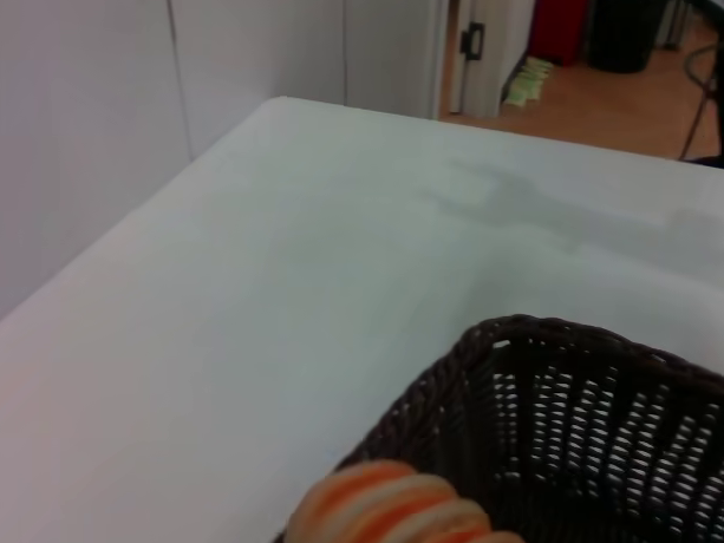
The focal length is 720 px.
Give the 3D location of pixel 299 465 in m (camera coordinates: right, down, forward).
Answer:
(-0.042, 0.130, 0.480)

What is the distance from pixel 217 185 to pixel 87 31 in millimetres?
211

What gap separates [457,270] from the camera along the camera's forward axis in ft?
2.145

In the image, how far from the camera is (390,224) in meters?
0.717

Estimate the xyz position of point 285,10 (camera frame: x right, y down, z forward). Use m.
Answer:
(-0.101, -0.344, 0.949)

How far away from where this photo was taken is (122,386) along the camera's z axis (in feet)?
1.769

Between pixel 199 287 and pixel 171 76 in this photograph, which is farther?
pixel 171 76

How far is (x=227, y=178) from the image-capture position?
791mm

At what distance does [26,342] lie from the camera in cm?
57.7

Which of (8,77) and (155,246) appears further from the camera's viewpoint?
(155,246)

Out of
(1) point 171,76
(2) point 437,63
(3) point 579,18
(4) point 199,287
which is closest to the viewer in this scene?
(4) point 199,287

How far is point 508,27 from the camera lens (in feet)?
7.379

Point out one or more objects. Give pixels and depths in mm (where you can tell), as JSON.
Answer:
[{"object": "bread", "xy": [393, 515]}, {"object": "basket", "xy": [575, 422], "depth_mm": 440}]

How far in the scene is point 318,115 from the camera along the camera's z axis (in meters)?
0.922

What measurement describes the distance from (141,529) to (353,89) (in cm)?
94.1

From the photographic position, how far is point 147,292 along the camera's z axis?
63.0 cm

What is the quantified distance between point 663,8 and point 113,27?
239.9cm

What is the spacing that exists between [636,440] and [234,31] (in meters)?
0.641
